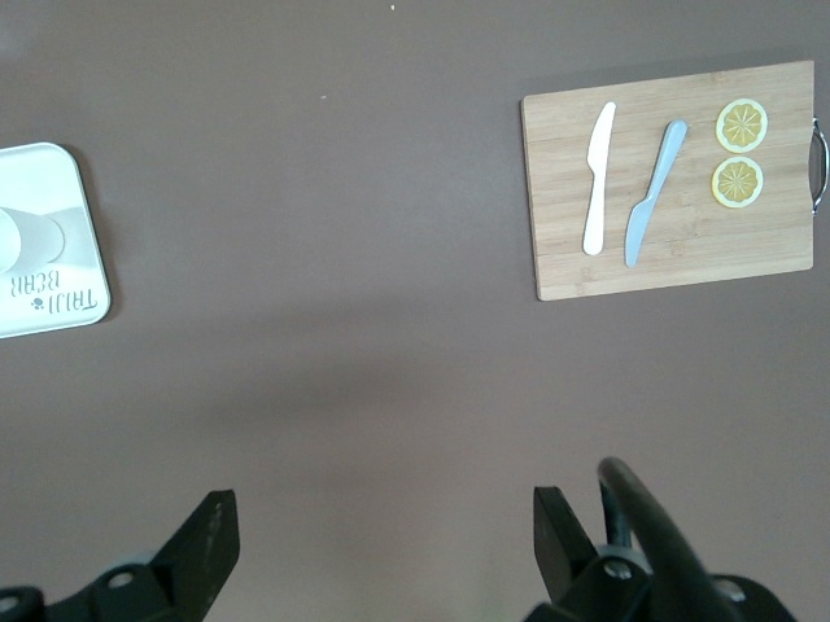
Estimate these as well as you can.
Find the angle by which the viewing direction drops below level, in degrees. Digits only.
81
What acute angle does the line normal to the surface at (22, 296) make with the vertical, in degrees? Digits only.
1
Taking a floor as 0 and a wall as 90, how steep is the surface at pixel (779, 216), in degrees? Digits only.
1
